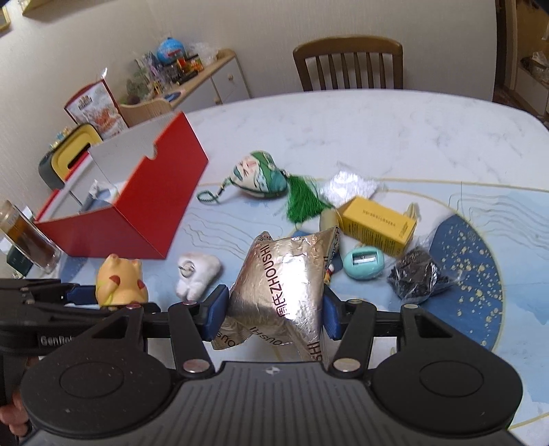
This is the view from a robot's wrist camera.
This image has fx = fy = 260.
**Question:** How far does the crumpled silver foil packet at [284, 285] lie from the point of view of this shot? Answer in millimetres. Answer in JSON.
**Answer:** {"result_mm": 121}

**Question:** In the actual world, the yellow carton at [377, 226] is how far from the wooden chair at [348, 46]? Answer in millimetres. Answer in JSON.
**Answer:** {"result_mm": 938}

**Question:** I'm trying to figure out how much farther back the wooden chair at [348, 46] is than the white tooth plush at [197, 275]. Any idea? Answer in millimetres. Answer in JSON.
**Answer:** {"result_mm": 534}

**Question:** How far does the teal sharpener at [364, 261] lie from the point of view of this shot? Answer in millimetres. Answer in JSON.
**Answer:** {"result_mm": 221}

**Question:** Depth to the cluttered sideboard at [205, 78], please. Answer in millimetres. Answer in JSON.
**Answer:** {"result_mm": 810}

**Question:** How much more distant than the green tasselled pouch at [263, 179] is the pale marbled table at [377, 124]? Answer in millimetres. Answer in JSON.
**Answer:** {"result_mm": 67}

